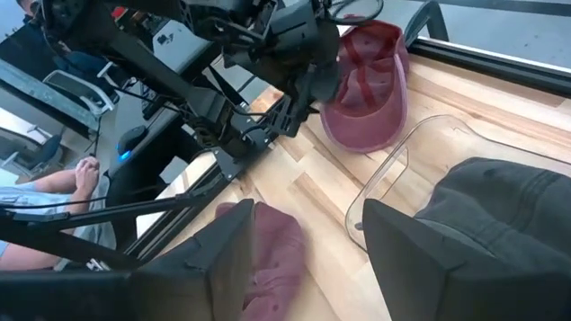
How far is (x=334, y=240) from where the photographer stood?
0.425 metres

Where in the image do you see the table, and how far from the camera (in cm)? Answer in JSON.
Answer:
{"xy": [321, 214], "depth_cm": 46.2}

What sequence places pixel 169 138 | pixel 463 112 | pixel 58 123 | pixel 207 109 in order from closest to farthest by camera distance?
pixel 463 112, pixel 207 109, pixel 169 138, pixel 58 123

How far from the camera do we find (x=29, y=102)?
420.2 cm

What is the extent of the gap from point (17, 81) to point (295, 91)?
5276 mm

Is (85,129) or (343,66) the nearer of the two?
(343,66)

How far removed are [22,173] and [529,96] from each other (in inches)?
191.13

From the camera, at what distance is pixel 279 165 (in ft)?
1.898

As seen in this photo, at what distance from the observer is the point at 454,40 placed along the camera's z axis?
5.300ft

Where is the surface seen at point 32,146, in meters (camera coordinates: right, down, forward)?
(-3.334, -0.189, 3.788)

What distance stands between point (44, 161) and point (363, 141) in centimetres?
467.8

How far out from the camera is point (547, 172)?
22.8 cm

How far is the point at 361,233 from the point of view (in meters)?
0.408

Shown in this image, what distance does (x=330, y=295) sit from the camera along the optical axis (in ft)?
1.264

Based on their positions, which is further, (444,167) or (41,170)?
(41,170)

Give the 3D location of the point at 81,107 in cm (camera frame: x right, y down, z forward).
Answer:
(-308.5, -80.1, 435.5)

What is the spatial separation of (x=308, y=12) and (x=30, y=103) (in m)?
5.453

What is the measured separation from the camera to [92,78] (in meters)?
3.195
